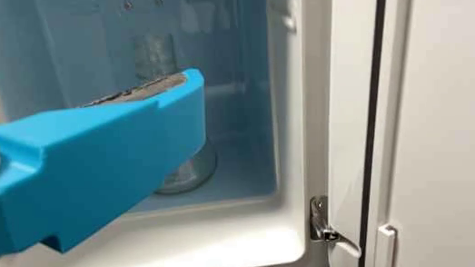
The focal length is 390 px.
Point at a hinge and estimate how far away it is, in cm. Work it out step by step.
Location: (322, 232)
Opposite edges: (322, 196), (325, 241)
Size in pixels = sqrt((325 - 322)^2 + (241 - 196)^2) = 45 px
Physical size ≈ 2.9 cm
Depth = focal length * physical size / size in pixels = 390 * 2.9 / 45 = 25.1 cm
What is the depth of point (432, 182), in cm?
18.3
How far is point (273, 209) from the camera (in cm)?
32.7
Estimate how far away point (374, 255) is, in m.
0.223
